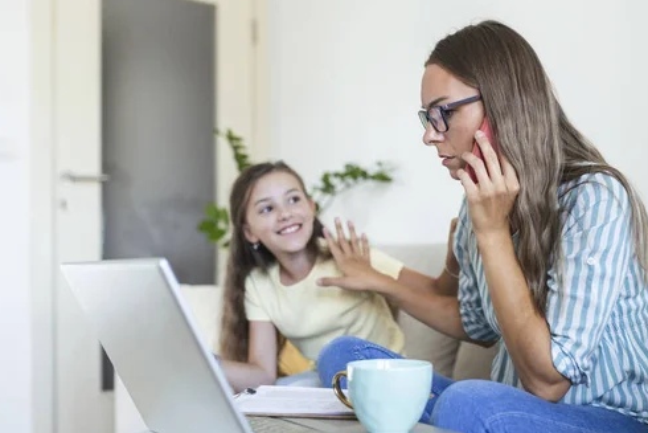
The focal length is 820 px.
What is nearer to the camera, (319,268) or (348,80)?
(319,268)

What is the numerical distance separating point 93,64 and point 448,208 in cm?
146

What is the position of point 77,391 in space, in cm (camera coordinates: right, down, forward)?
(-90, 64, 301)

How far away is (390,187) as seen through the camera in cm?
279

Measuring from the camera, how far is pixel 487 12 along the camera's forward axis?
2400mm

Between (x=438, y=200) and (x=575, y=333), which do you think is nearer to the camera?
(x=575, y=333)

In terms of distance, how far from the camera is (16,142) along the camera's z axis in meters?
2.88

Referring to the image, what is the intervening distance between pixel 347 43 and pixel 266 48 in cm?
61

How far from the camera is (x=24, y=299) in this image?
2.89 meters

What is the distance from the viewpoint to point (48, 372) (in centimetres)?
295

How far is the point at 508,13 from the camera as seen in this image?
7.65ft

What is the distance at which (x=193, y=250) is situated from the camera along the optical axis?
3.36 metres

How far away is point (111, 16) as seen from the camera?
3162 mm

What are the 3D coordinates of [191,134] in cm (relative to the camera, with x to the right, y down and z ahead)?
(-54, -33, 337)

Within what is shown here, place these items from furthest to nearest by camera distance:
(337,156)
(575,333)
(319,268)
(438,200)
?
(337,156) → (438,200) → (319,268) → (575,333)

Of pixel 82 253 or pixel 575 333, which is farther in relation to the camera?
pixel 82 253

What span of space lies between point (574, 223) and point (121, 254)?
2293mm

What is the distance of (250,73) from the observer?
3535mm

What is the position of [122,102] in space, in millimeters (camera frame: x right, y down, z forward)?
(-774, -436, 3177)

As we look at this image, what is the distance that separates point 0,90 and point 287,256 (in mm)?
1426

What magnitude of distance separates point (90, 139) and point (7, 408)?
99cm

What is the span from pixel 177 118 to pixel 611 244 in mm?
2470

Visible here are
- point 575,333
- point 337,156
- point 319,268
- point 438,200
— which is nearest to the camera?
point 575,333
